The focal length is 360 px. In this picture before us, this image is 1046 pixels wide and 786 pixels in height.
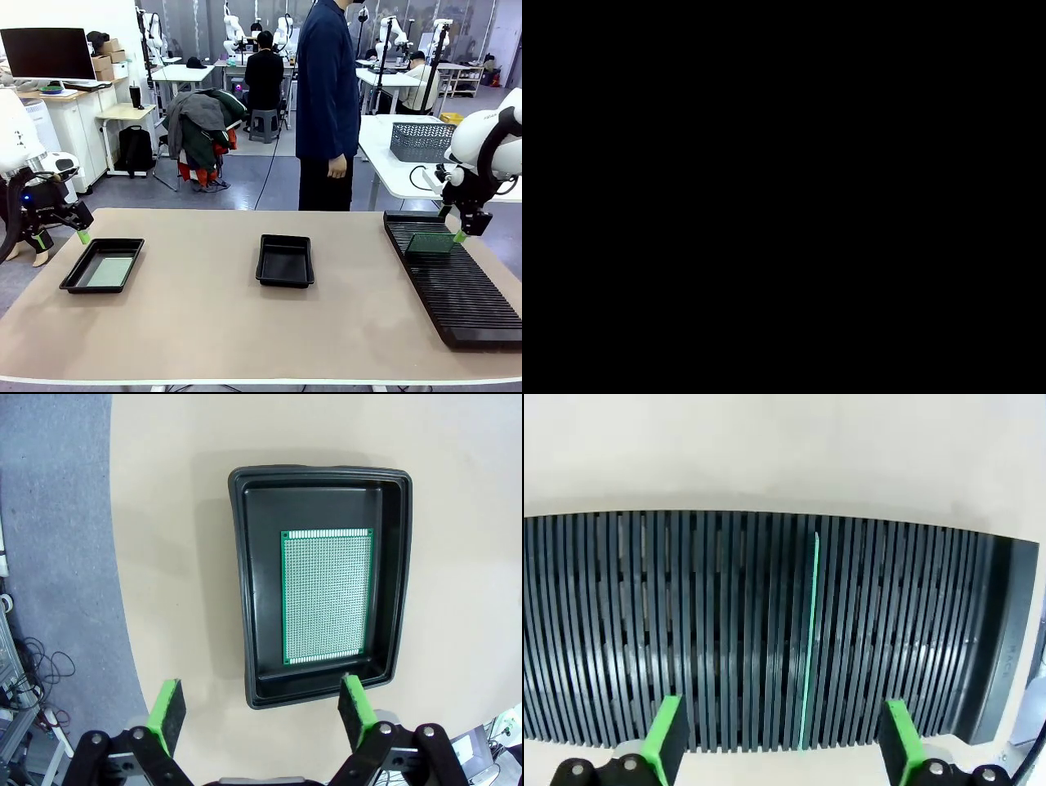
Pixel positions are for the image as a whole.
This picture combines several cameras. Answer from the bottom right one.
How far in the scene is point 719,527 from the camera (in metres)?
0.225

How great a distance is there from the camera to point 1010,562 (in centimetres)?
23.7

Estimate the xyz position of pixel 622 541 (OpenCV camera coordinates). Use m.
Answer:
(-0.104, -0.032, 0.215)

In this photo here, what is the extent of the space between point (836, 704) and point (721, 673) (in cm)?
9.2

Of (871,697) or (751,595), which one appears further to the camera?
(871,697)

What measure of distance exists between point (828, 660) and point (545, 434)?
0.888 feet

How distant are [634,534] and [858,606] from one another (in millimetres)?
159

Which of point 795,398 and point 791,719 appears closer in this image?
point 795,398

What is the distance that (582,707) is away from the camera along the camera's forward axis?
23.0 cm

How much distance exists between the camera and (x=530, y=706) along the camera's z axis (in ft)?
0.731

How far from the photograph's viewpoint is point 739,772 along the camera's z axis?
0.938 feet

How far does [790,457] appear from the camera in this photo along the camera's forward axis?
9.45 inches

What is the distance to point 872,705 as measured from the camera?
0.270 metres

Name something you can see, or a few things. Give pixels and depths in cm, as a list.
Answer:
- rack (607, 625): 22.1 cm

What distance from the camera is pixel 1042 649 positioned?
1.443 meters

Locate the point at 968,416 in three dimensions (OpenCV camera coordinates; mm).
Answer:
(154, -147, 251)

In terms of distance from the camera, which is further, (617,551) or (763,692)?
(763,692)

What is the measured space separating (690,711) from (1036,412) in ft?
1.342
